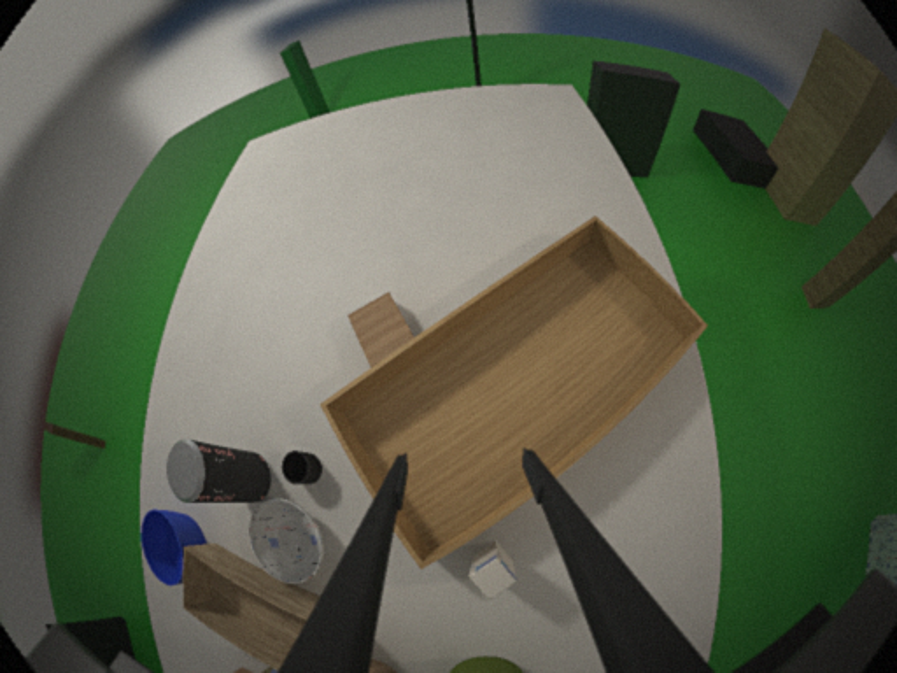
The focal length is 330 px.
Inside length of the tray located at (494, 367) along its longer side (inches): 14.9 inches
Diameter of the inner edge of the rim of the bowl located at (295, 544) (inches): 3.9 inches
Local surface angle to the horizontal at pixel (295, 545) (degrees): 1°
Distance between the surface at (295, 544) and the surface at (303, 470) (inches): 3.7 inches
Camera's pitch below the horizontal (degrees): 66°
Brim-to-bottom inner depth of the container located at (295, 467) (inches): 1.1 inches
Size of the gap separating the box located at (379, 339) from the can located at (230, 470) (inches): 7.2 inches
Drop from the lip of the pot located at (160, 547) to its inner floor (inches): 1.9 inches
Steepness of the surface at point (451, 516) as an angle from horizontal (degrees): 0°
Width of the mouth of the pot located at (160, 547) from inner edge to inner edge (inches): 4.2 inches
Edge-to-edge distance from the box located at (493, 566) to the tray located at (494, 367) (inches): 0.9 inches
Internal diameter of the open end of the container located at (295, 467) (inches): 1.3 inches
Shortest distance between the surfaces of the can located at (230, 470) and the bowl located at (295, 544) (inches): 0.5 inches
